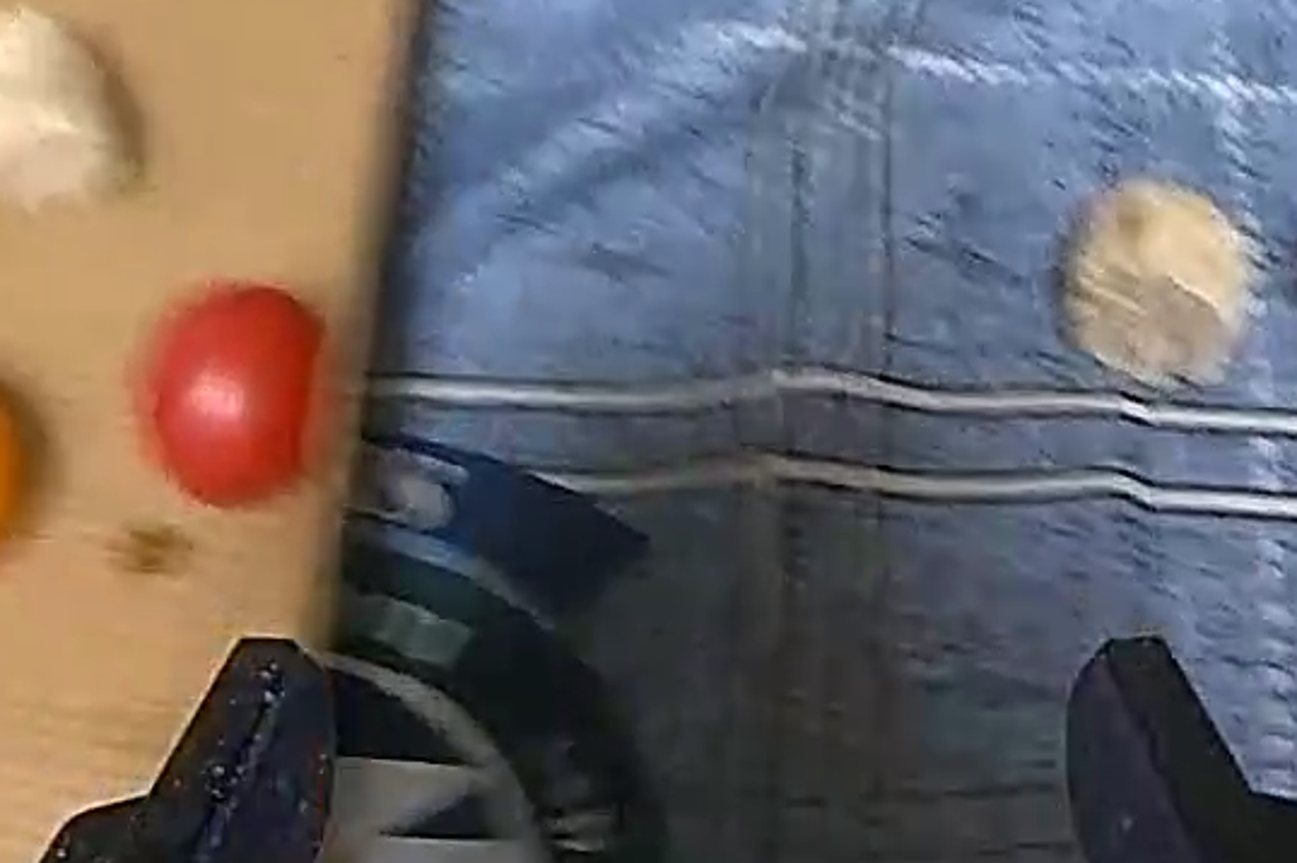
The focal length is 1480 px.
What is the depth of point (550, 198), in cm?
24.7
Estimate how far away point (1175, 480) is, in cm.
22.9
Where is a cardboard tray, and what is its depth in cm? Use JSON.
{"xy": [273, 51], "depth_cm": 26.4}
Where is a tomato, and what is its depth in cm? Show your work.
Pixel: (232, 365)
Edges: (213, 502), (241, 284)
Size in the image = √((241 − 213)² + (502 − 284)²) = 220 px
Physical size ≈ 3.2 cm
Distance from the camera = focal length × physical size ÷ size in the image = 1480 × 3.2 ÷ 220 = 21.5 cm
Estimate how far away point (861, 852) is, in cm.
19.7
